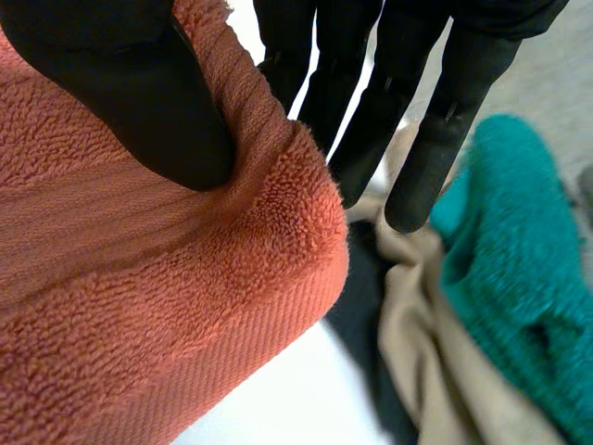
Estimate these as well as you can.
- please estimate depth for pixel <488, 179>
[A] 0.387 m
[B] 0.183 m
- [B]
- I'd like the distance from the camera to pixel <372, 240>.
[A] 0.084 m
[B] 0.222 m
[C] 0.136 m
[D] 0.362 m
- [B]
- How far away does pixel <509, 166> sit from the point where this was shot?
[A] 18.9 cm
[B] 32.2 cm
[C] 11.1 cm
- [A]
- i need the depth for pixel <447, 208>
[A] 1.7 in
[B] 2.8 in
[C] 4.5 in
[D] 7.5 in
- [D]
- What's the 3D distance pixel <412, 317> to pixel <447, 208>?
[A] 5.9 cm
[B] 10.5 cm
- [A]
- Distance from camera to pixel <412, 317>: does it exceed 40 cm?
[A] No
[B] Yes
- [A]
